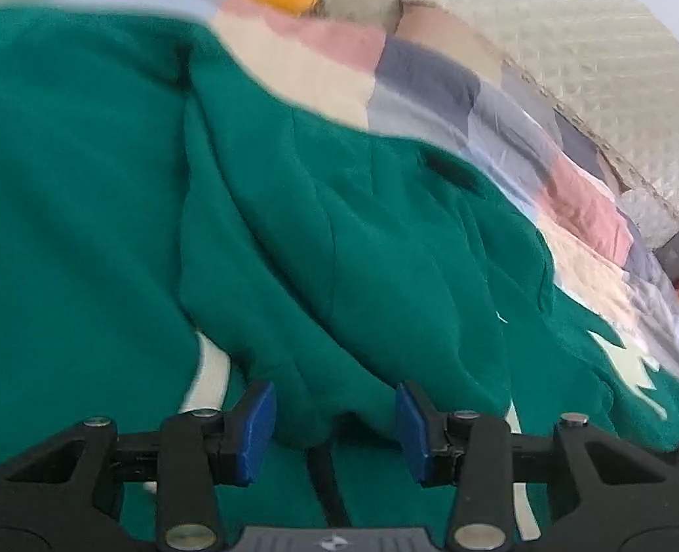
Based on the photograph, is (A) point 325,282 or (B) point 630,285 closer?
(A) point 325,282

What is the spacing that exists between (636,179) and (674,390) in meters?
0.724

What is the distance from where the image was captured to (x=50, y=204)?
0.214 metres

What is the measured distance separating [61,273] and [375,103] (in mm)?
525

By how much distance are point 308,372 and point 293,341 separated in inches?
0.61

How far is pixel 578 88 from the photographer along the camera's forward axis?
1026mm

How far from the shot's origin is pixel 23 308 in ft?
0.583

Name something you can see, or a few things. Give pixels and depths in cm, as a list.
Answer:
- large green hoodie [8,225]: 19.1 cm
- quilted cream headboard [566,31]: 95.3 cm
- patchwork quilt [467,82]: 74.7 cm

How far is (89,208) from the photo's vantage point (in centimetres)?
23.3

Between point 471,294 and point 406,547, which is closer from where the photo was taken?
point 406,547

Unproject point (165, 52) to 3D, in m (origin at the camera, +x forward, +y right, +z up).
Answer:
(0.373, -0.147, 0.189)

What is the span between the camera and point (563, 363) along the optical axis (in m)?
0.396

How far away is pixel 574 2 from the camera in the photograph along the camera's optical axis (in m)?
0.915

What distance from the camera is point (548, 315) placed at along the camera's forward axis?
481 millimetres

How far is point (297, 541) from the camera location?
63mm

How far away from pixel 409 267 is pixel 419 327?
3.9cm

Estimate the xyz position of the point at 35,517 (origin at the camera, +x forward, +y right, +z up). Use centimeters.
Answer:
(5.9, -4.7, -3.7)

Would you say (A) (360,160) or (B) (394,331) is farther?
(A) (360,160)
